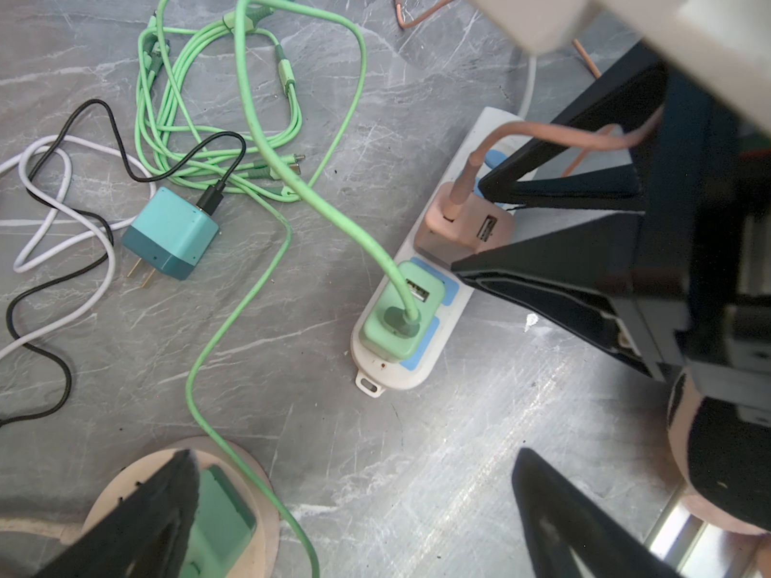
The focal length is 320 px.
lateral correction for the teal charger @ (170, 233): Left
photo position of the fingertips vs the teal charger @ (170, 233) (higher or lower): Lower
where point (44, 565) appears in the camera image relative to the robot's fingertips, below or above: Below
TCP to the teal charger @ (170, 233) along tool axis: 13.9cm
